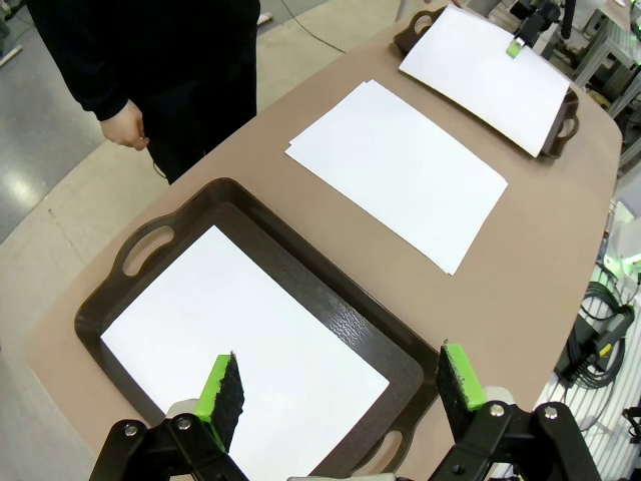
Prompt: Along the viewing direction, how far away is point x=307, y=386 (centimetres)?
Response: Around 40.2 cm.

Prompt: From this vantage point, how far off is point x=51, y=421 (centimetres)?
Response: Around 103.9 cm.

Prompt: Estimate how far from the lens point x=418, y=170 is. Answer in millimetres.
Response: Around 533 mm.

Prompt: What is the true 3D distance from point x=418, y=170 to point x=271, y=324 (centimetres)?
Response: Around 31.4 cm.

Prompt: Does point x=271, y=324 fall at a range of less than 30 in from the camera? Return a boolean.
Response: True

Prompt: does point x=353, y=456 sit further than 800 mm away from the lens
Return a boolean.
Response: False

